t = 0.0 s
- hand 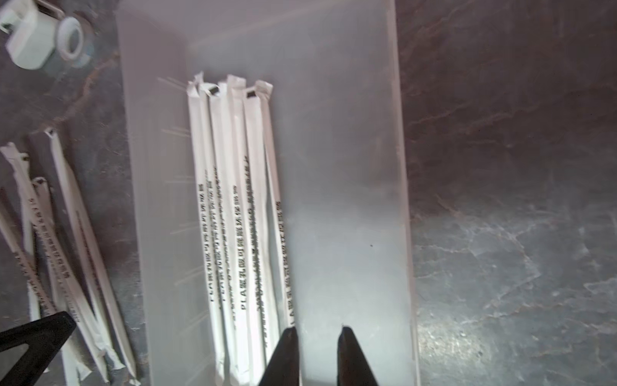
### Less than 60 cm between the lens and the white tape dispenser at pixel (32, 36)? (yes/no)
Yes.

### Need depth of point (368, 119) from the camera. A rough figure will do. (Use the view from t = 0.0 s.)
I'd say 18 cm.

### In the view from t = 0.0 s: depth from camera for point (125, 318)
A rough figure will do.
The depth is 26 cm.

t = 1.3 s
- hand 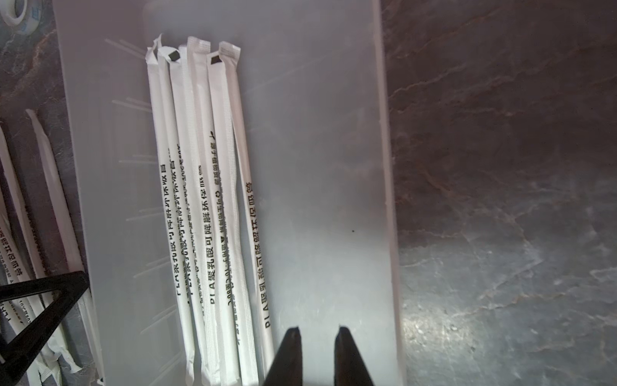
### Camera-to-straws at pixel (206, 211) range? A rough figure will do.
Its depth is about 18 cm.

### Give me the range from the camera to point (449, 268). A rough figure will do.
Around 14 cm.

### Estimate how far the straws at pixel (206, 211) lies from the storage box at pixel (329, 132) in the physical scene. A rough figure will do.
Just about 10 cm.

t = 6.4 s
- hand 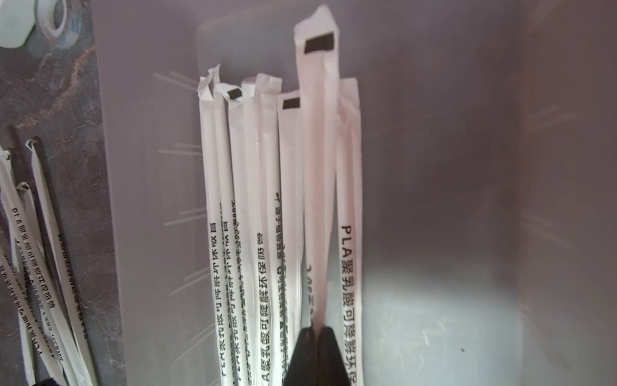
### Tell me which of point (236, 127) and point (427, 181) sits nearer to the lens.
Closer: point (427, 181)

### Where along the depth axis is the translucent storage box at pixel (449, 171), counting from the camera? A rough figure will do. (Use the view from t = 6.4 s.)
It's about 11 cm away.

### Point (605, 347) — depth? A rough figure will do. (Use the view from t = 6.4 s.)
Point (605, 347) sits about 10 cm away.

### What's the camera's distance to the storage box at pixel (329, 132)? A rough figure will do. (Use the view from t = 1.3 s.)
Depth: 16 cm.

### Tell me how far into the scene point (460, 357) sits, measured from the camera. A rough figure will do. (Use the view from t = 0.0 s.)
About 16 cm.

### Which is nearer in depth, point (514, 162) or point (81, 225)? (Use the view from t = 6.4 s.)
It's point (514, 162).

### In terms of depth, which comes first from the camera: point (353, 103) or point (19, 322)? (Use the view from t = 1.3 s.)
The nearer one is point (353, 103).

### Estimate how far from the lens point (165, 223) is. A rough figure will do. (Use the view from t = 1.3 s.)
The depth is 20 cm.

